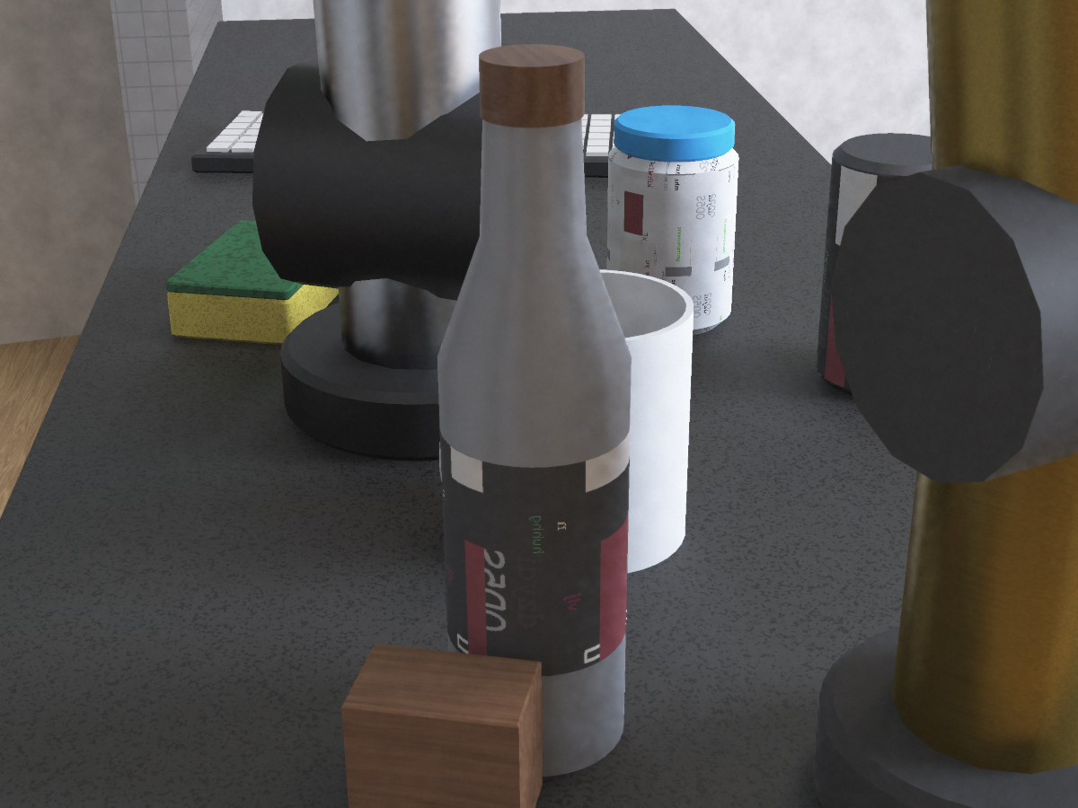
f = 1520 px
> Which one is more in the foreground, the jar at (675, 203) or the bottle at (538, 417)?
bottle
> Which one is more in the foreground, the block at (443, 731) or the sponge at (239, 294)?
block
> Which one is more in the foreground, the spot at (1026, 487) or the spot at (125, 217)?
spot at (1026, 487)
